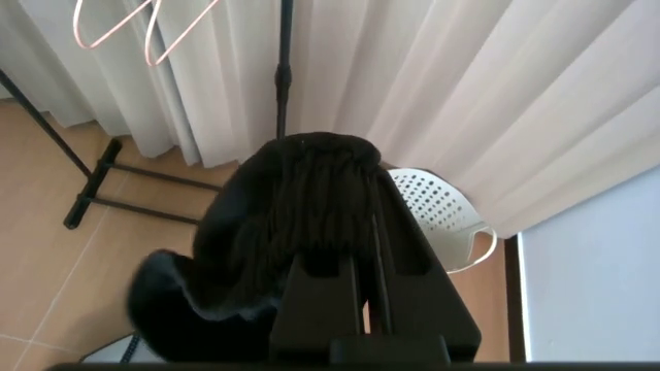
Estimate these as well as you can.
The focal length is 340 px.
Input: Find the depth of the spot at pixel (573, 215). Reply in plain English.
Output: The spot at pixel (573, 215) appears at a camera distance of 1.17 meters.
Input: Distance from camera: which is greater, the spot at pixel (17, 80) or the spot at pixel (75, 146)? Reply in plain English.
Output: Comparing the spot at pixel (17, 80) with the spot at pixel (75, 146), the object at greater depth is the spot at pixel (75, 146).
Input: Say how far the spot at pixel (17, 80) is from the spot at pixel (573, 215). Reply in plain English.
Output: The distance separating the spot at pixel (17, 80) and the spot at pixel (573, 215) is roughly 2.09 meters.
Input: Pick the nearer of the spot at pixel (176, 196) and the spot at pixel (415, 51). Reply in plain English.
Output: When the spot at pixel (176, 196) and the spot at pixel (415, 51) are compared by distance to the camera, the closer is the spot at pixel (415, 51).
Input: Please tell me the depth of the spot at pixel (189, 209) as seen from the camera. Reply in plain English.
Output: The camera sees the spot at pixel (189, 209) at a depth of 1.38 meters.
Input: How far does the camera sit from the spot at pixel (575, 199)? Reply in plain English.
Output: The camera sees the spot at pixel (575, 199) at a depth of 1.13 meters.
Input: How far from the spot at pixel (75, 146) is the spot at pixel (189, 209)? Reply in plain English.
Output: The real-world distance between the spot at pixel (189, 209) and the spot at pixel (75, 146) is approximately 0.58 meters.
